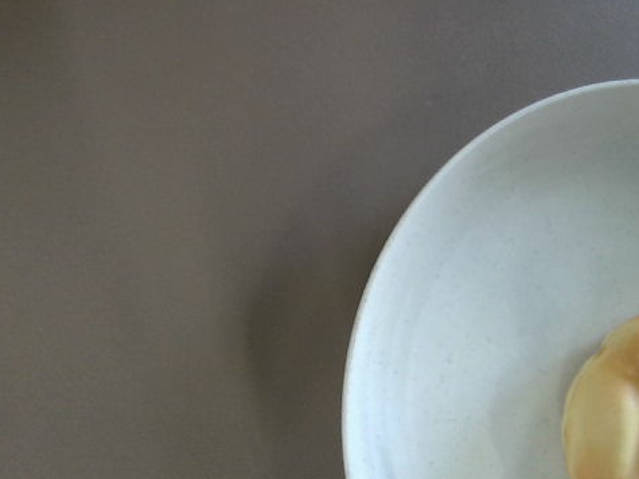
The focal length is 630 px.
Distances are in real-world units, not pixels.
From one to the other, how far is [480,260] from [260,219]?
0.074m

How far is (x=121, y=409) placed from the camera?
192 millimetres

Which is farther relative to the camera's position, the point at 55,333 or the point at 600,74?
the point at 600,74

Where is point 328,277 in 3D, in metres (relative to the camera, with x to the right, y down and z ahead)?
(0.003, 0.012, 0.204)

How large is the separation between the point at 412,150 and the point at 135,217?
0.094m

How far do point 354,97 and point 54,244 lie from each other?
0.352 ft

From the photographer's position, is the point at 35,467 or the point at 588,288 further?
the point at 588,288

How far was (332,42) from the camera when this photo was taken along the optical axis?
0.210 metres

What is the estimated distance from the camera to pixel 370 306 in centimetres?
18.0

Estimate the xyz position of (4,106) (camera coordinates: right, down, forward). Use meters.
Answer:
(-0.099, -0.042, 0.195)

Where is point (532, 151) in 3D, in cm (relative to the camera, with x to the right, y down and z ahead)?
(6.8, -2.8, 20.1)

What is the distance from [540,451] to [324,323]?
0.081 metres

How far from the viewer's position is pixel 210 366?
7.73 inches

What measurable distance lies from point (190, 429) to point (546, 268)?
4.99 inches

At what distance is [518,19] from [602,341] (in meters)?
0.115

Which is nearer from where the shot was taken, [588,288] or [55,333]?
[55,333]

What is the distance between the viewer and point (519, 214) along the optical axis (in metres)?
0.209

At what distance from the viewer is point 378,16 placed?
0.699 ft

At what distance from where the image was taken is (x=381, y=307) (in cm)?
18.7

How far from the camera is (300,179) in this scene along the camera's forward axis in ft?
0.673

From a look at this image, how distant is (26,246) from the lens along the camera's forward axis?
0.630ft
